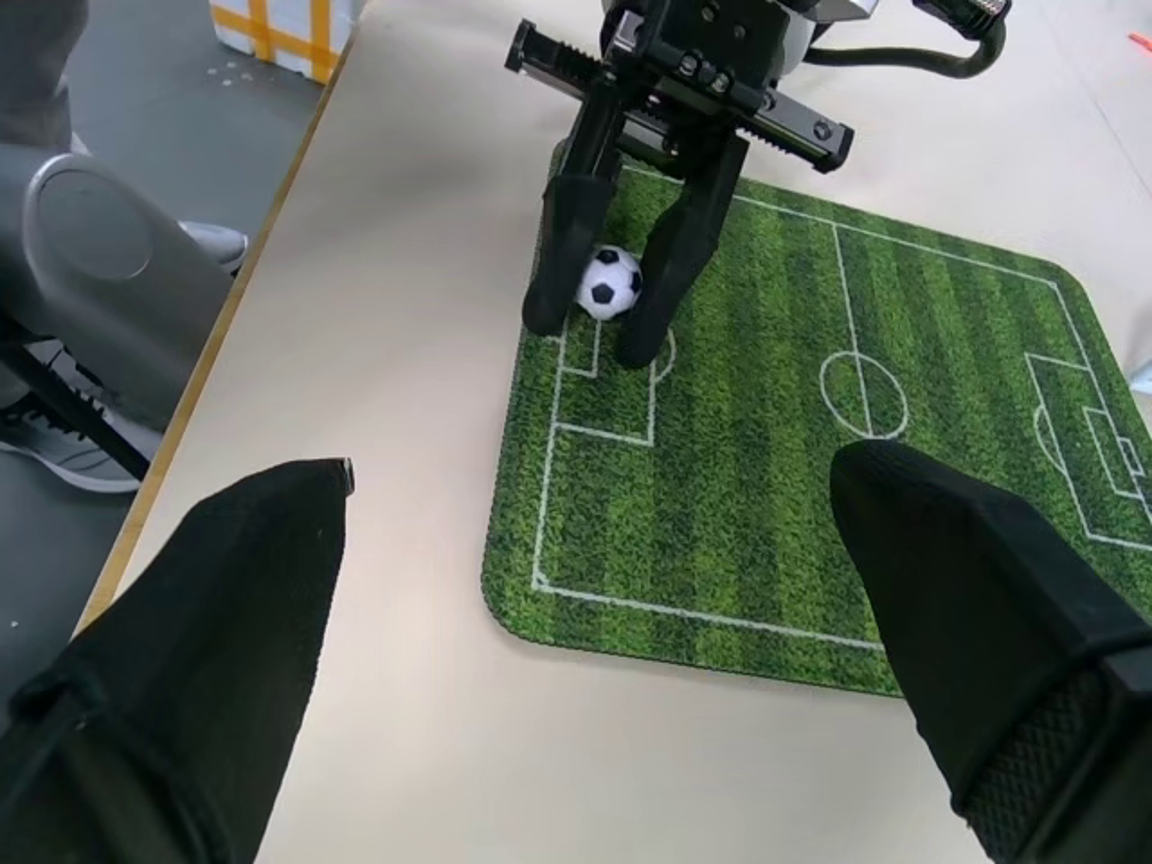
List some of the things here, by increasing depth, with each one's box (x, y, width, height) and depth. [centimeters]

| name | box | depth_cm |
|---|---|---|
| green soccer field mat | [482, 182, 670, 513] | 19.6 |
| gray shoe | [0, 394, 160, 99] | 84.6 |

